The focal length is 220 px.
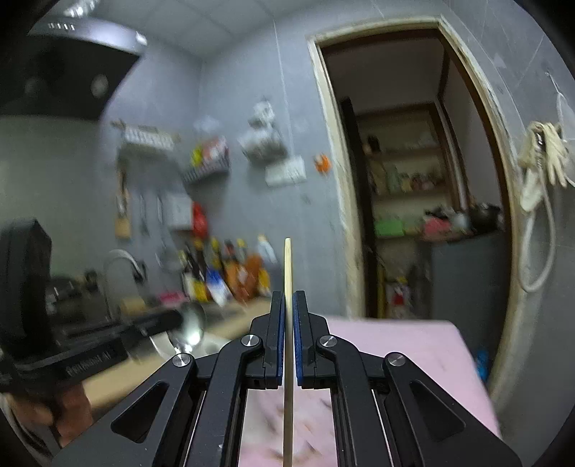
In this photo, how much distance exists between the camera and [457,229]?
1051 mm

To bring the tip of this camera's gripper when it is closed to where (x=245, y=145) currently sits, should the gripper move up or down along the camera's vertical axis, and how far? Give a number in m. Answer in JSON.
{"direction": "up", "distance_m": 0.425}

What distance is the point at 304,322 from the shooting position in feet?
0.299

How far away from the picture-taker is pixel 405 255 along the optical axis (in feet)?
5.923

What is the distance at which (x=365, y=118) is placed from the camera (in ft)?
5.949

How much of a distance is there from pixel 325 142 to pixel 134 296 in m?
1.006

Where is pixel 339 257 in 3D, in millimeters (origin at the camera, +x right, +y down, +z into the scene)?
(201, 65, 805)

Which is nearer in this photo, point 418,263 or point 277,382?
point 277,382

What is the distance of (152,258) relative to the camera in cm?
85.7

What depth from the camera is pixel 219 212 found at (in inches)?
41.89

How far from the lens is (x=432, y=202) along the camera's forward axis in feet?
5.514

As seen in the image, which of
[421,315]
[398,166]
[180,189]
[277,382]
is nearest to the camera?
[277,382]

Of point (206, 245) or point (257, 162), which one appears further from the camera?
point (206, 245)

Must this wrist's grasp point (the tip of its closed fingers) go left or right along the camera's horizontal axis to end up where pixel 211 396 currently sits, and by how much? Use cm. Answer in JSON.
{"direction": "left", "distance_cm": 2.3}

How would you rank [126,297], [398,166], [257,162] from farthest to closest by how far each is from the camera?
1. [398,166]
2. [257,162]
3. [126,297]

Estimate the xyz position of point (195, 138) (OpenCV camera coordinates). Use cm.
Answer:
(-52.0, -58.5, 110.8)

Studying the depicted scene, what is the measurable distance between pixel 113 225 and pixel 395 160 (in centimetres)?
219.0

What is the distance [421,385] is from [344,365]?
0.029 meters

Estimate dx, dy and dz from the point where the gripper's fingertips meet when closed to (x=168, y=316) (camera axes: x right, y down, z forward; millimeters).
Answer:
(-96, 26, 26)

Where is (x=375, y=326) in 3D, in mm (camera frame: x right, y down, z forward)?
(220, 210, 477)

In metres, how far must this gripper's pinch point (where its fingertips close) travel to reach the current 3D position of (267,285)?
0.715

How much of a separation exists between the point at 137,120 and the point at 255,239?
33.09 inches

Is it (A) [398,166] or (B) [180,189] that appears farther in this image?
(A) [398,166]

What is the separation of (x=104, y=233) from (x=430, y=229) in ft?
6.686

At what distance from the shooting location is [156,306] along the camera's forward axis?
794 mm

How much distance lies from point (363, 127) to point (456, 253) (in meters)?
1.595

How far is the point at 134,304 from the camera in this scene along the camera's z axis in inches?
27.15
